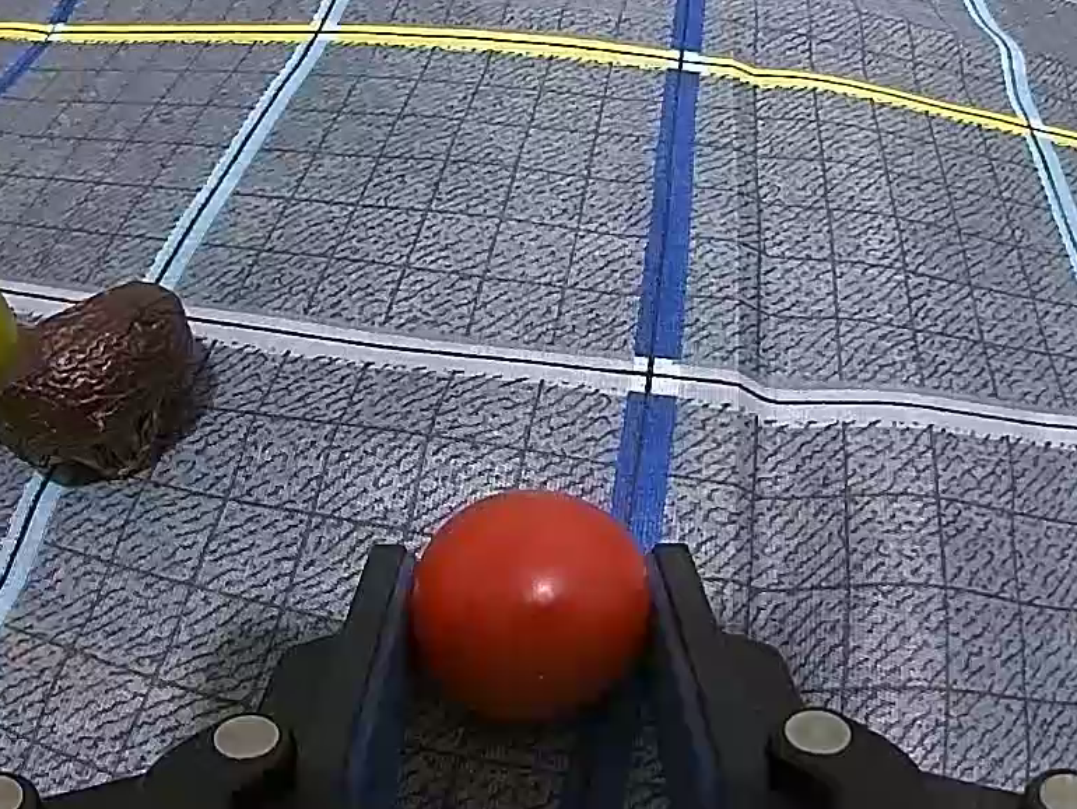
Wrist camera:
Am I right that the small red tomato at (528, 605) is wider than 2cm? Return a boolean.
Answer:
true
Say how far the small red tomato at (528, 605) is from the wrinkled fruit at (93, 396). Use a full sentence.
Answer:
As the crow flies, the small red tomato at (528, 605) to the wrinkled fruit at (93, 396) is 7.7cm.
Distance of the small red tomato at (528, 605) from the lens? Use a full sentence.
Answer:
Measured from the camera, the small red tomato at (528, 605) is 10.0cm away.
